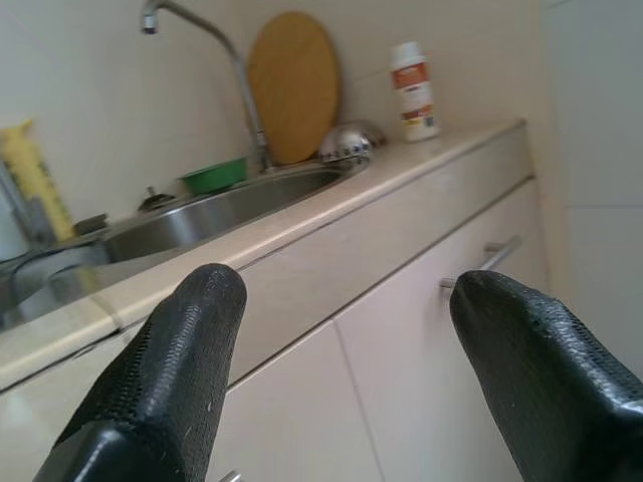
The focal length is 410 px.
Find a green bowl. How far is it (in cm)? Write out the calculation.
Pixel: (212, 175)
Opposite edges: (186, 188), (247, 168)
Apparent size = sqrt((247 - 186)^2 + (188 - 168)^2) = 64 px
Real size: about 12.5 cm
Depth = focal length * real size / apparent size = 410 * 12.5 / 64 = 80.1 cm
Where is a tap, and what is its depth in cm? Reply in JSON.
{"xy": [240, 71], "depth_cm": 83.3}
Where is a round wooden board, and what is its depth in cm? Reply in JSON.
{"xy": [296, 84], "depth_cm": 81.7}
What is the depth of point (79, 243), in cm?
58.5
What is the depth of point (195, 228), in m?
0.748
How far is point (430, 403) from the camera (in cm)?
41.8
